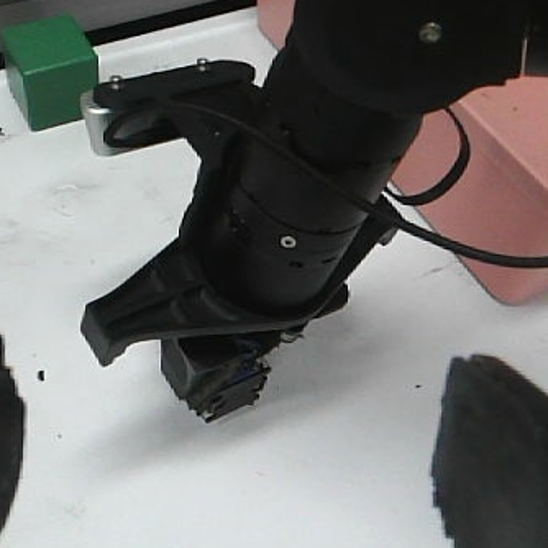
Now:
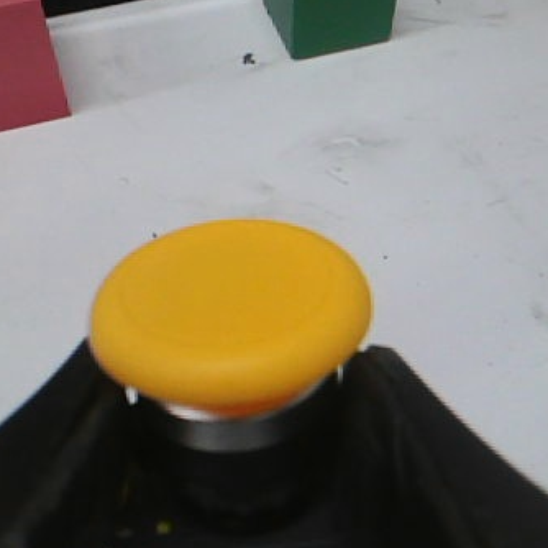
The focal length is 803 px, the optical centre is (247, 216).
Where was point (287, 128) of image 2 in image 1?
[28, 181]
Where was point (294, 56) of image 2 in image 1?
[32, 128]
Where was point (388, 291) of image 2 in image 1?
[92, 283]
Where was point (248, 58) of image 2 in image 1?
out of view
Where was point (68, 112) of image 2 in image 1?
out of view
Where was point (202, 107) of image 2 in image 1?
out of view
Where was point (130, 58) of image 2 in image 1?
out of view
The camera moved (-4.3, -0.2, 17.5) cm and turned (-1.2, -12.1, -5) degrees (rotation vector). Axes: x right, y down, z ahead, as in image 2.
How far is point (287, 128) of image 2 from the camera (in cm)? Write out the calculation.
Same point in image 1: (28, 181)
Lens distortion: small
Corrected for the turn = (28, 181) rotated by (1.2, 12.1, 5) degrees = (207, 154)
Parallax in x = 207 - 287 = -80 px
Pixels from centre = 207 - 247 = -40 px
Depth = (focal length * move right - pixels from centre * move ahead) / parallax = (803 * (-4.3) - (-40) * 17.5) / (-80) = (-3452.9 - (-700)) / (-80) = -2752.9 / (-80) = 34.4 cm
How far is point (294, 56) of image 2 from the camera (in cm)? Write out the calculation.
Same point in image 1: (32, 128)
Lens distortion: small
Corrected for the turn = (32, 128) rotated by (1.2, 12.1, 5) degrees = (215, 103)
Parallax in x = 215 - 294 = -79 px
Pixels from centre = 215 - 247 = -32 px
Depth = (focal length * move right - pixels from centre * move ahead) / parallax = (803 * (-4.3) - (-32) * 17.5) / (-79) = (-3452.9 - (-560)) / (-79) = -2892.9 / (-79) = 36.6 cm
